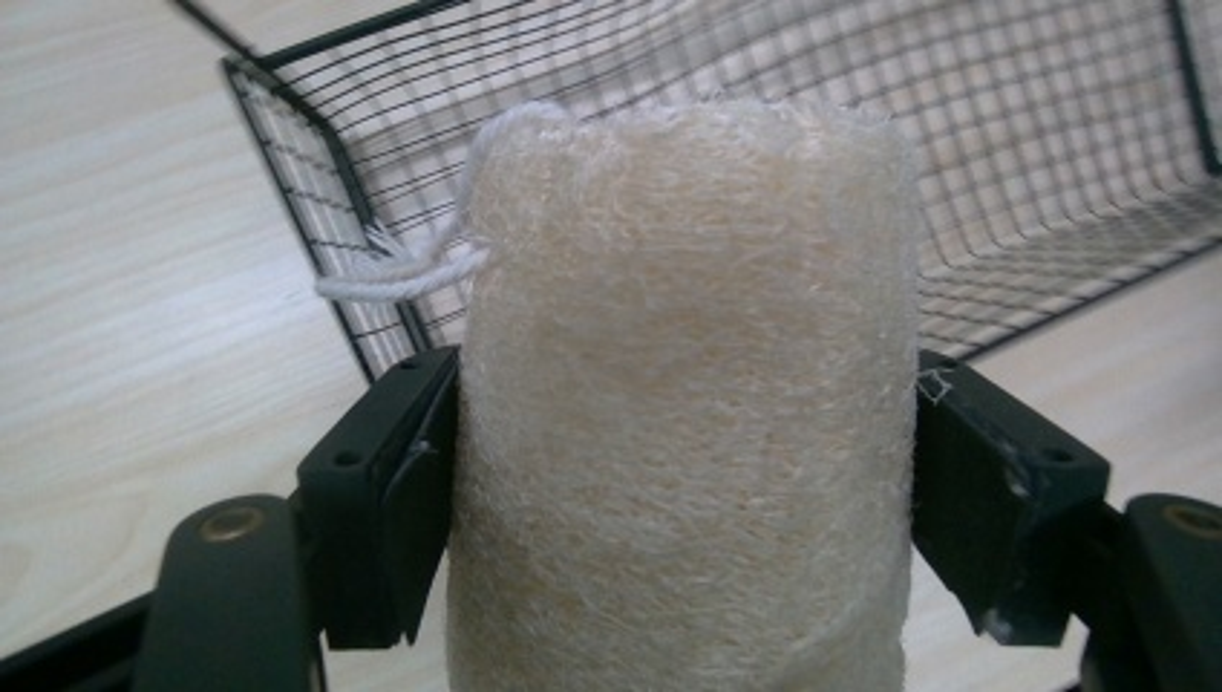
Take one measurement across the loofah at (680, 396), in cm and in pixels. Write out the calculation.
Physical size ≈ 5.8 cm
Edge pixels: (462, 390), (914, 404)
Apparent size = √((914 - 462)² + (404 - 390)²) = 452 px
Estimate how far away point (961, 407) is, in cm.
7.7
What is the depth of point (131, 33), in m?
0.21
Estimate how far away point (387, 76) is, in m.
0.23
